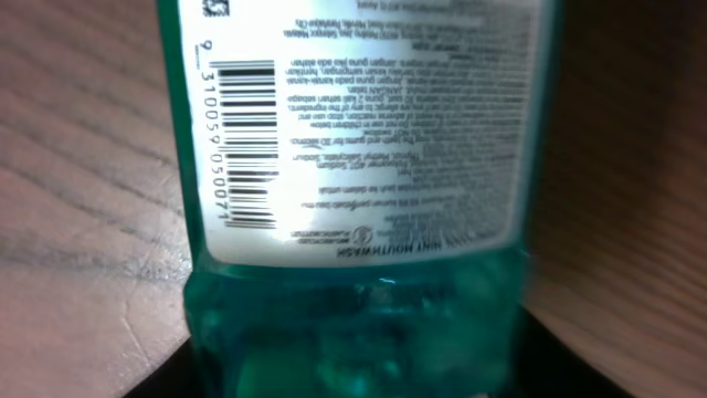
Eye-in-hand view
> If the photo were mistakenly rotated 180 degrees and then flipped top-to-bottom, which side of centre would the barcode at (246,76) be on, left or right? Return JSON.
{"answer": "right"}
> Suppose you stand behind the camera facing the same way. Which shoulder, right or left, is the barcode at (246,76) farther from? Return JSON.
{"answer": "right"}
